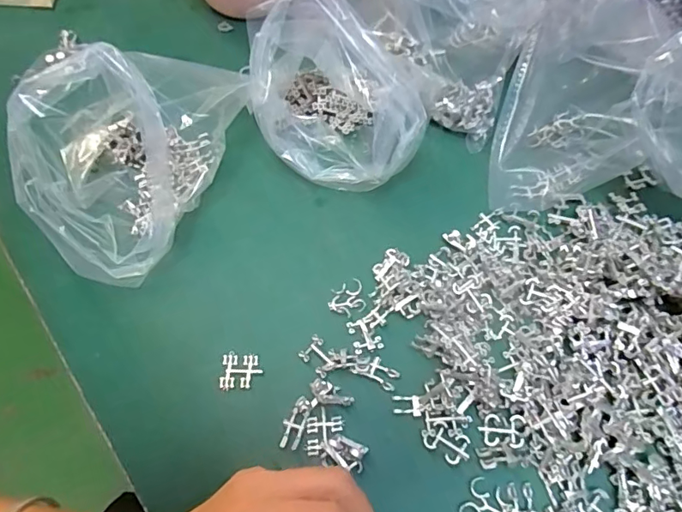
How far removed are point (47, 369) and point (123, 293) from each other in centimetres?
86.1

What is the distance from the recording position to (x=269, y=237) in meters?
0.43

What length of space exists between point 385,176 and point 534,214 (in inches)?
5.10

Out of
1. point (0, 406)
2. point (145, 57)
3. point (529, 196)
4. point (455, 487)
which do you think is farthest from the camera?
point (0, 406)

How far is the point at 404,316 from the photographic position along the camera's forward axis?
1.274 feet

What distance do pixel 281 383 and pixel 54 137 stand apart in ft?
0.80

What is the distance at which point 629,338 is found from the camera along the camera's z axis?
34.7 cm

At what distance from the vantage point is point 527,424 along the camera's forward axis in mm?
337

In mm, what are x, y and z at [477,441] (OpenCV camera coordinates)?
(92, 126, 344)

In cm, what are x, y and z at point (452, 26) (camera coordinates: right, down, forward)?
(11.5, -23.7, 51.7)

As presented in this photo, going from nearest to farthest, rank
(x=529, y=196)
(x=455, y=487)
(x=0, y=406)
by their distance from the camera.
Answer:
(x=455, y=487) < (x=529, y=196) < (x=0, y=406)

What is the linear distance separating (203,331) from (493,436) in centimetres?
22.4

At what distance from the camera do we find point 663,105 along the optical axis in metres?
0.34

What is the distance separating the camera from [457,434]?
34.1cm

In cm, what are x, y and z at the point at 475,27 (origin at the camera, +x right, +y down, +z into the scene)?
(13.6, -23.3, 51.1)

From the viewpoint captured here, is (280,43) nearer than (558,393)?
No

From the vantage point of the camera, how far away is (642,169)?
0.44 metres

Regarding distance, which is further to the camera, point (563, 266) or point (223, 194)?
point (223, 194)

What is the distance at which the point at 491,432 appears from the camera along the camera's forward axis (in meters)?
0.34

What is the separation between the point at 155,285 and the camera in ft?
1.34

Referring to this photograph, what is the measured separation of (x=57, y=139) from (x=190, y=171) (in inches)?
4.51

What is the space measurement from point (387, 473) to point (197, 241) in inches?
9.44

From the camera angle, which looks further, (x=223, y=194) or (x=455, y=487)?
(x=223, y=194)
